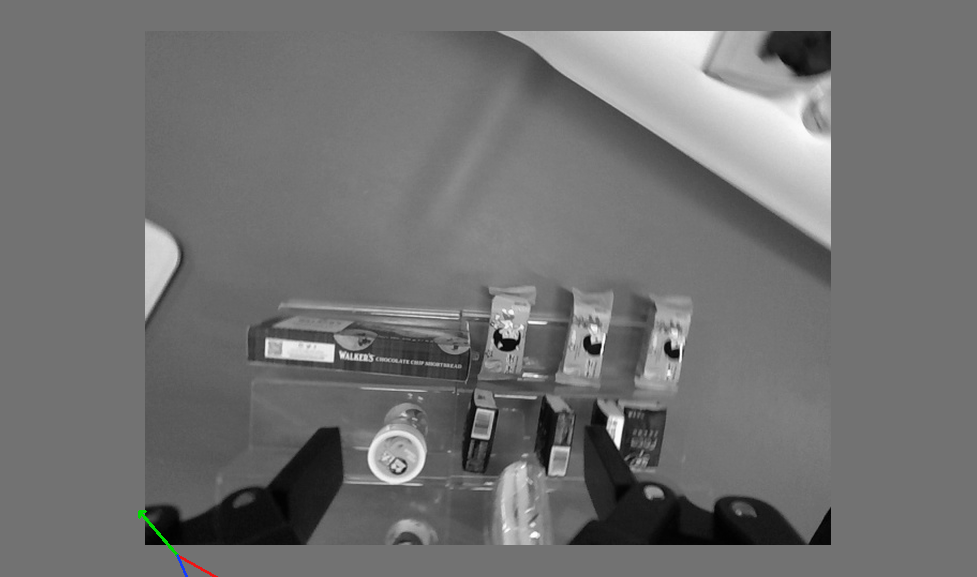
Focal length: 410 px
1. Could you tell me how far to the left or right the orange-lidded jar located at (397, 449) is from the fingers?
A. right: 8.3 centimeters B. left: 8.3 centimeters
B. left: 8.3 centimeters
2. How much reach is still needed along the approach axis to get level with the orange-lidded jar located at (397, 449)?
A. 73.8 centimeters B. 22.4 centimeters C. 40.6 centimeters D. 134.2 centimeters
B. 22.4 centimeters
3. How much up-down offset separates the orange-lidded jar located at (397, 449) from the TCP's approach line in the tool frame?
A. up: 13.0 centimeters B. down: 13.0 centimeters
B. down: 13.0 centimeters
